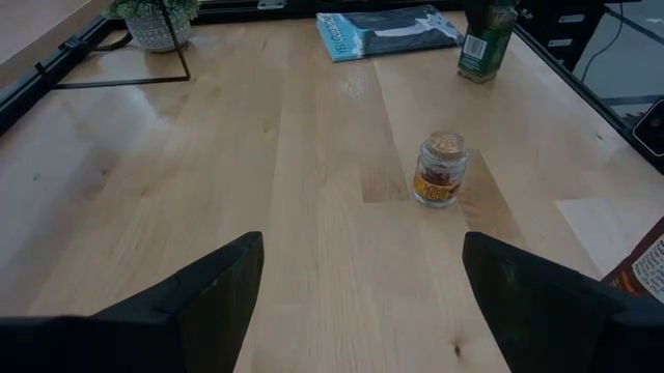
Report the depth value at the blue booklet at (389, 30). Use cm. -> About 55 centimeters.
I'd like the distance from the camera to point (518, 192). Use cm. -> Maybe 30 centimeters.
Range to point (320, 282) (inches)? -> Roughly 10 inches.
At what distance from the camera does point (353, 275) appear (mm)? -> Somewhere near 252 millimeters.
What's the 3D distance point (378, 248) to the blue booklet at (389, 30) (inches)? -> About 17 inches.
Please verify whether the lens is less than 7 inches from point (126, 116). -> No.
